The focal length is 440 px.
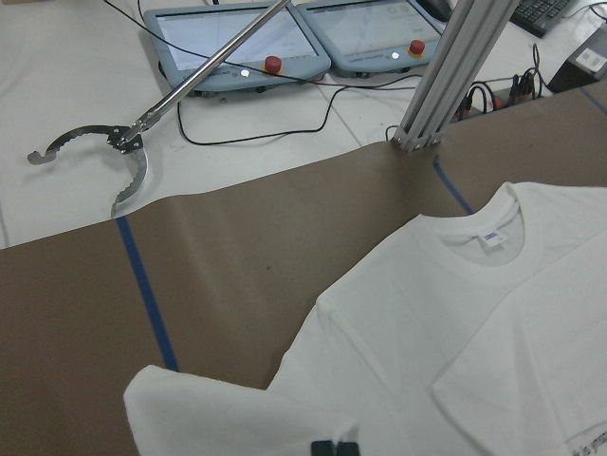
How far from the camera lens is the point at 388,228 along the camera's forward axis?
528 mm

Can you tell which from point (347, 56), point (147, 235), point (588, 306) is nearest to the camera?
point (147, 235)

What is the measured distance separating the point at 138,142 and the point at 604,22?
1303mm

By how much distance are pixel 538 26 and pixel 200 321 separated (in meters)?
1.122

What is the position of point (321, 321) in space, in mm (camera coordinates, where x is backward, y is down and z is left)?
(-440, 91, -17)

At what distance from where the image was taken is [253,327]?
1.398 ft

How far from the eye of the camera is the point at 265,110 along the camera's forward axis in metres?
0.763

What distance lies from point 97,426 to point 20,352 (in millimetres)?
94

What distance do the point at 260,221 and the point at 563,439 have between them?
0.370m

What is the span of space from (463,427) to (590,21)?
1.267m

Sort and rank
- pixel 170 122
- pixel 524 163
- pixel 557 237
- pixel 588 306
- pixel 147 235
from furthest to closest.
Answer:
pixel 170 122, pixel 524 163, pixel 557 237, pixel 588 306, pixel 147 235

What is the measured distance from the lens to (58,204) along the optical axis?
58.1cm

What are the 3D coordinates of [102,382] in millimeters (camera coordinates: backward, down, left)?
(-373, 128, 171)

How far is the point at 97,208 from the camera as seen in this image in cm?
59.0

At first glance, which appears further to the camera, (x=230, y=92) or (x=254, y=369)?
(x=230, y=92)

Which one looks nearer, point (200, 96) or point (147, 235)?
point (147, 235)

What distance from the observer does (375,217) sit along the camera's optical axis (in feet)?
1.750

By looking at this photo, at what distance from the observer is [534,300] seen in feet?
1.654

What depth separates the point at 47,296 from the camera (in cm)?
40.5

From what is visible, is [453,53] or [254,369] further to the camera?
[453,53]

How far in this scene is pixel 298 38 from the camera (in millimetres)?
839

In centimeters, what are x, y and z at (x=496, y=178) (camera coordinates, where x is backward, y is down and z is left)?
(-61.5, -7.3, -26.8)

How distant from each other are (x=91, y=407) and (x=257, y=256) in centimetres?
20.4
